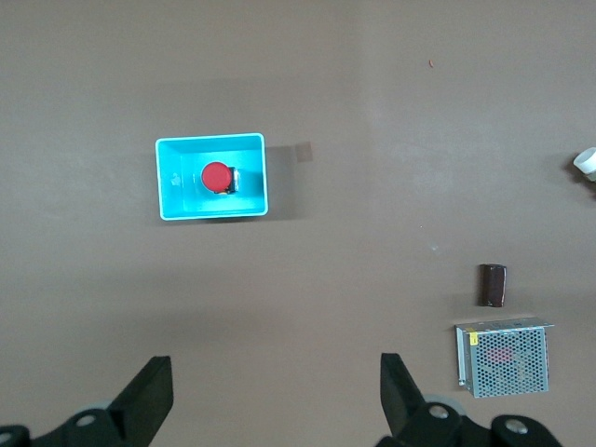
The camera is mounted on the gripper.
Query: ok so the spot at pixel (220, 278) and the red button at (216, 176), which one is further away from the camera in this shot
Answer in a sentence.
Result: The more distant is the spot at pixel (220, 278).
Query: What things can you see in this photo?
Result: There's a bright blue tray holding a round red-topped object, a perforated metal box, a small dark block, a white object at the right edge, and black gripper parts along the bottom.
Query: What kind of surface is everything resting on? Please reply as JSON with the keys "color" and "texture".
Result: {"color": "greyish beige", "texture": "mostly smooth and plain, with faint marks"}
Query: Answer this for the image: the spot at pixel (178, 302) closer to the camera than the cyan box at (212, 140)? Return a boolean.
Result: false
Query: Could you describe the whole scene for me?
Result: The camera looks down on a few scattered objects, with two black gripper fingers reaching in from the bottom. A bright blue rectangular tray with a round red-topped item inside sits toward the upper left, while a silvery perforated metal box and a small dark block lie at the lower right. Part of a white object shows at the right edge.
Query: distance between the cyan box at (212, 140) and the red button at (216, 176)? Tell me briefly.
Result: About 5.4 cm.
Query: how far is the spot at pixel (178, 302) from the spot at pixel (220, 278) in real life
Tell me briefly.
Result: Close to 7.5 cm.
